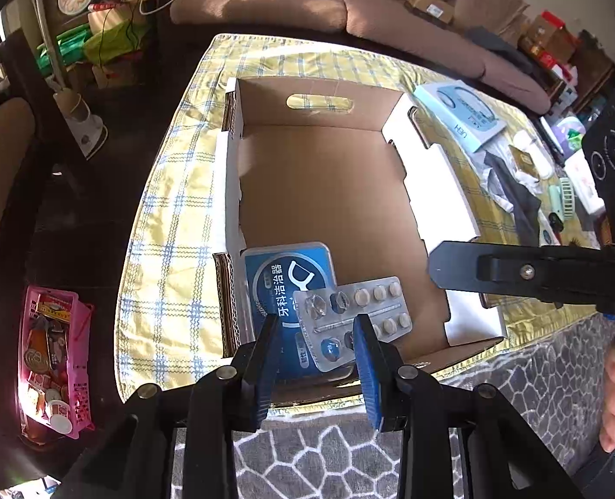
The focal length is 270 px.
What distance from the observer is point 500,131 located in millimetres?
364

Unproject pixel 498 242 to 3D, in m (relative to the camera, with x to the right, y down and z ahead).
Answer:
(0.228, -0.010, 0.261)

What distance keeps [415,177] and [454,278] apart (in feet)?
0.55

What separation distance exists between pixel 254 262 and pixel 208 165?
121 millimetres

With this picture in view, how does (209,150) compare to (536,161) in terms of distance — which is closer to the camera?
(209,150)

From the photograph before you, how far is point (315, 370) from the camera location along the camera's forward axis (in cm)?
14.4

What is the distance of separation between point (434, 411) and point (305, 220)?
182 millimetres

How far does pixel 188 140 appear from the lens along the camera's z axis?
233 mm

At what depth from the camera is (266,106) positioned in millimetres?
235

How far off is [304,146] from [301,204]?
0.230 ft

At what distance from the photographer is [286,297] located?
6.22 inches

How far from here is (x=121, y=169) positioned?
66.3 cm

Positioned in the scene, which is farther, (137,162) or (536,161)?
(137,162)

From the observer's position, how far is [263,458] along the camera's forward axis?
0.14m

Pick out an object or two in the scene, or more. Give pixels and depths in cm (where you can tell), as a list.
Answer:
- small mint-green handheld fan [562, 197]
- blue dental floss pick case [276, 280]: 16.1 cm
- yellow plaid cloth [168, 219]: 20.1 cm
- silver pill blister pack [362, 296]: 17.0 cm
- open cardboard box [319, 185]: 23.7 cm
- light-blue product box [462, 115]: 32.9 cm

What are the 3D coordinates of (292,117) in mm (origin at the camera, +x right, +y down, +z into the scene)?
(-16, -137, 253)

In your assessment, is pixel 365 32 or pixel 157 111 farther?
pixel 157 111

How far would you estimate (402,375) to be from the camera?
7.1 centimetres
